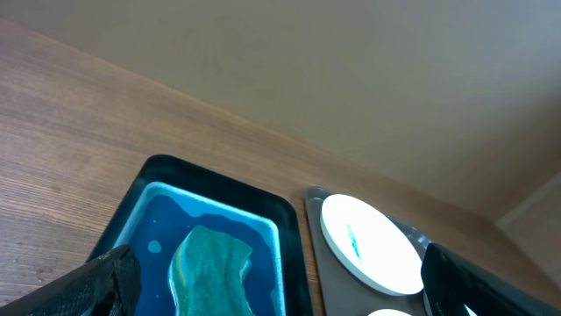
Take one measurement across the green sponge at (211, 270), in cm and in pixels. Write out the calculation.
True span ≈ 6.6 cm
Endpoints: (168, 270), (244, 270)
Apparent span = 244 - 168 = 76 px
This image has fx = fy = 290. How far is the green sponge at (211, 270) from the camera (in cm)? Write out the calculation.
Distance = focal length × true span / apparent span = 290 × 6.6 / 76 = 25.2 cm
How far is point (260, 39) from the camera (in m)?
0.54
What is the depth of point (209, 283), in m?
0.23
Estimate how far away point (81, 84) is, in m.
0.42
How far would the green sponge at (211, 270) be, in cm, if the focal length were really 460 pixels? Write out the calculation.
Distance = focal length × true span / apparent span = 460 × 6.6 / 76 = 39.9 cm
